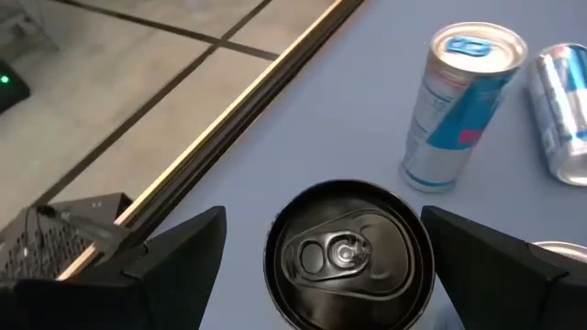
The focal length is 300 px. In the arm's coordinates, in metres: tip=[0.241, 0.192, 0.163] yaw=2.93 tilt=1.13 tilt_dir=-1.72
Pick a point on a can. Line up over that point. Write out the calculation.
Can: at (478, 51)
Spot straight below the gripper: (323, 219)
Offset right in the picture: about 0.102 m
Offset up in the picture: about 0.112 m
Picture right, in the arm's axes = (cos(yaw), sin(yaw)) = (cos(2.93), sin(2.93)) = (-0.978, 0.210)
Picture up, in the arm's axes = (-sin(yaw), cos(yaw)) = (-0.210, -0.978)
Move = offset right * picture right + offset up * picture up = 0.102 * (-0.978, 0.210) + 0.112 * (-0.210, -0.978) = (-0.123, -0.088) m
Goal = tip + move = (0.241, 0.192) + (-0.123, -0.088) = (0.118, 0.104) m
Distance to move = sqrt((-0.123)^2 + (-0.088)^2) = 0.151 m
Lined up already (within 0.02 m)? 0.151 >= 0.02, so no
